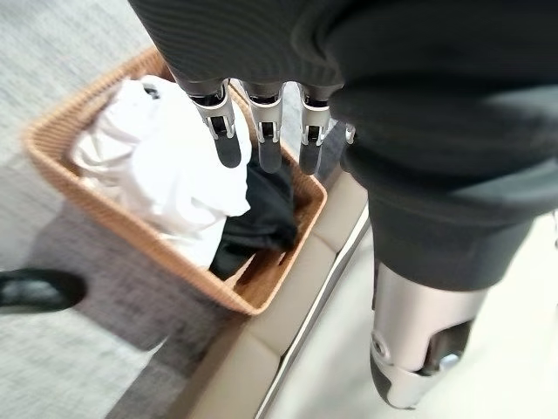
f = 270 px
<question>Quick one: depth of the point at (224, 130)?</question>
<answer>roughly 14.3 cm</answer>
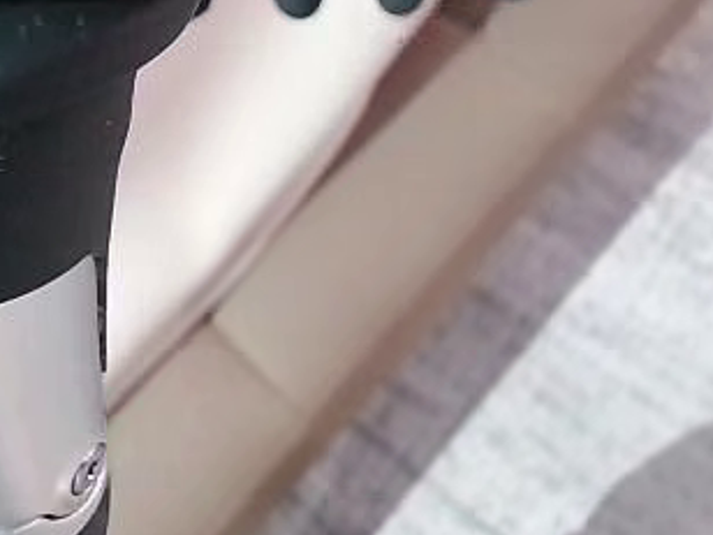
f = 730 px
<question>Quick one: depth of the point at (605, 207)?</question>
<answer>roughly 63.2 cm</answer>
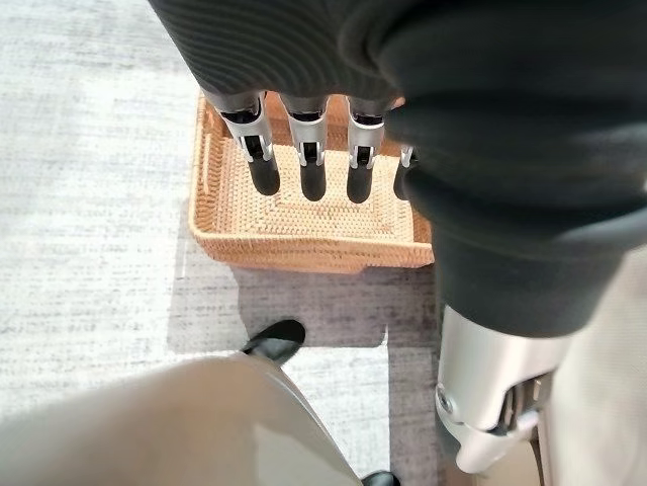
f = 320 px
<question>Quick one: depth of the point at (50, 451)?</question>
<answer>roughly 13.6 cm</answer>
